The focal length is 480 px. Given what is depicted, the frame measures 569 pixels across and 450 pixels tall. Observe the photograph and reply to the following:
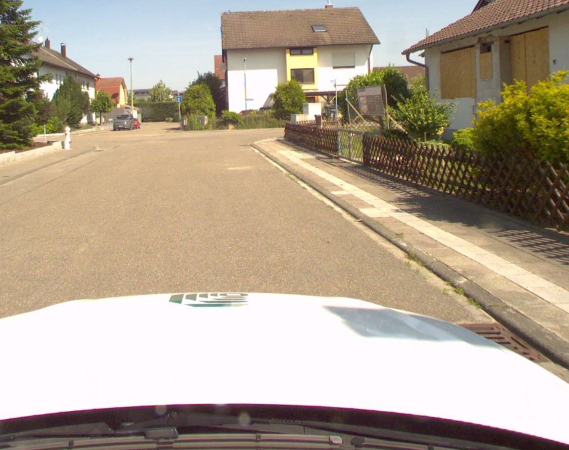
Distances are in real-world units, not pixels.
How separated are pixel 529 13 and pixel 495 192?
23.6ft

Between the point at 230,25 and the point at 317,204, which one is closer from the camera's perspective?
the point at 317,204

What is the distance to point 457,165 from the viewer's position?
7919 millimetres

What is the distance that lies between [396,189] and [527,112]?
112 inches

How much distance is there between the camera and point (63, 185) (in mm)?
9653

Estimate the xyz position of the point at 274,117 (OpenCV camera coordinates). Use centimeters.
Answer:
(-85, -775, 3547)

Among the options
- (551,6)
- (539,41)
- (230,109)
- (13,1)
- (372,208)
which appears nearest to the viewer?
(372,208)

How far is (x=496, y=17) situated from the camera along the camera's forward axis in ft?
46.7

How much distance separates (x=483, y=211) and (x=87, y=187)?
6905 mm

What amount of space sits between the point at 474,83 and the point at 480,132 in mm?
9584

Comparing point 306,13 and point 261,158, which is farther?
point 306,13

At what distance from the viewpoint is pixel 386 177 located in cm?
1028

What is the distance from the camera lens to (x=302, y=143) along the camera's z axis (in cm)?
1863

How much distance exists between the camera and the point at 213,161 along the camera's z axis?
1361 centimetres

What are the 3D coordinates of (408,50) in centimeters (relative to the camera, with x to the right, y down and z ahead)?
(456, -645, 1822)

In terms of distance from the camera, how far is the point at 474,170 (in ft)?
24.2

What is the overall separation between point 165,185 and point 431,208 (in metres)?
4.83

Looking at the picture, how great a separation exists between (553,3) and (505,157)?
23.4ft

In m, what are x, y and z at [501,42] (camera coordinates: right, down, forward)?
(6.12, -5.18, 14.30)

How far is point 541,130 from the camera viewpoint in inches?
239

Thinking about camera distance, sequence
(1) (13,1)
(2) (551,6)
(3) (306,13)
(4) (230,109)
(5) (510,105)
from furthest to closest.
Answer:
(3) (306,13) > (4) (230,109) > (1) (13,1) > (2) (551,6) > (5) (510,105)

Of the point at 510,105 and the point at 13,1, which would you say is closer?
the point at 510,105

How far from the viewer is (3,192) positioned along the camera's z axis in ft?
29.2
